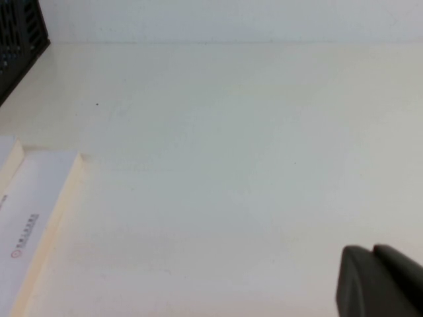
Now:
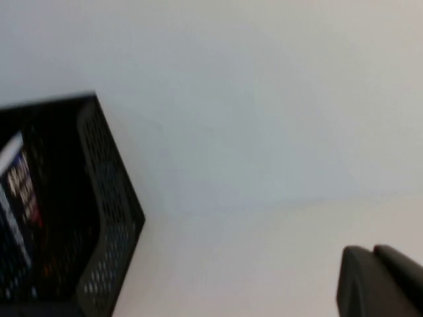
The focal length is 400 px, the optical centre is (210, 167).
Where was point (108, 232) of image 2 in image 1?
out of view
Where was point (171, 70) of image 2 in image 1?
out of view
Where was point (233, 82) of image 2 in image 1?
out of view
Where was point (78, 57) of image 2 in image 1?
out of view
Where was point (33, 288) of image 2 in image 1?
out of view
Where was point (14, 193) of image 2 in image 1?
out of view
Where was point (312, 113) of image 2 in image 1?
out of view
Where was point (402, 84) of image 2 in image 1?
out of view
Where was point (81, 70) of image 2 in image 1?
out of view
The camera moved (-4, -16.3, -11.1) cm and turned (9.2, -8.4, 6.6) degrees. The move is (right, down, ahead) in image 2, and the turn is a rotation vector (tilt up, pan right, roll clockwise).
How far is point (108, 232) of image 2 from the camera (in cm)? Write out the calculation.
Match in image 1: out of view, so can't triangulate
Depth by eye ≈ 58.8 cm
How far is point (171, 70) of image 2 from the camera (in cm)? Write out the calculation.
Match in image 1: out of view, so can't triangulate
Depth by eye ≈ 58.3 cm
